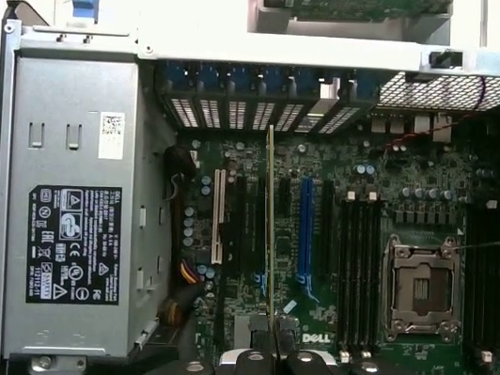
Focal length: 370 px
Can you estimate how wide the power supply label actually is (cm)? 4.9 cm
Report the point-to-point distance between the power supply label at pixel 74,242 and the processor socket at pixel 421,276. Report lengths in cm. 30.5 cm
